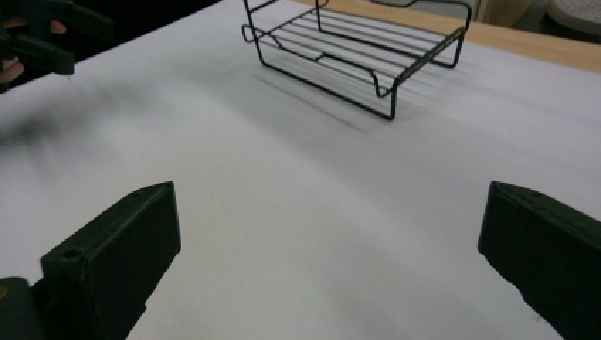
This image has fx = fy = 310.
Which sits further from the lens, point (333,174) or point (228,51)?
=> point (228,51)
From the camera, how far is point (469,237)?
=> 19.2 cm
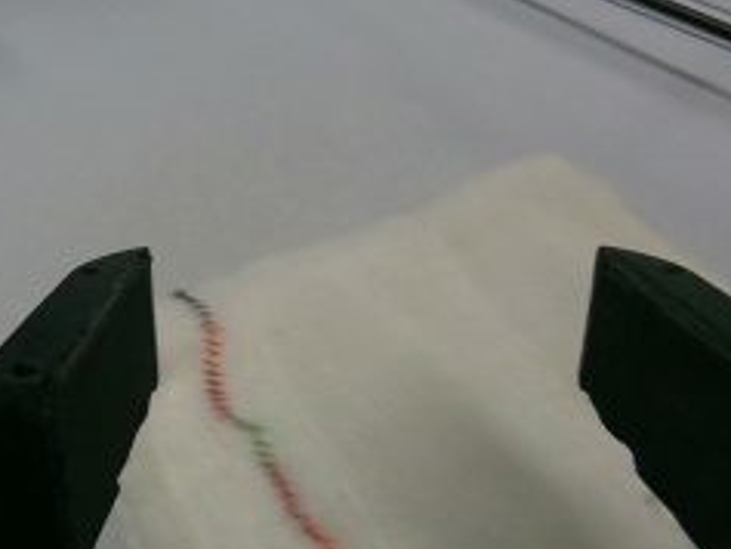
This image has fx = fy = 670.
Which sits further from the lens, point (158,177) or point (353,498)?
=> point (158,177)
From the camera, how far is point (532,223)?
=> 19.2 cm
